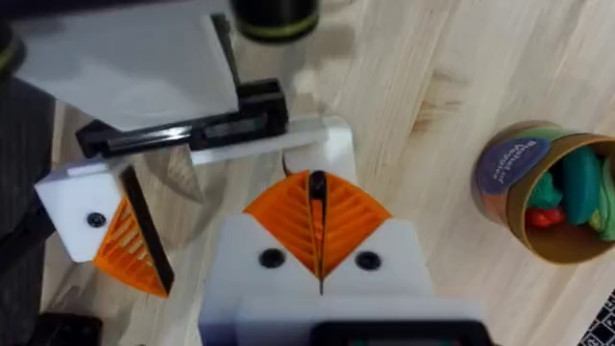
Input: Do you have the brown-orange round bucket in sight?
Output: Yes
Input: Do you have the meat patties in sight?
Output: No
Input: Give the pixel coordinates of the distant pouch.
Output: Not visible
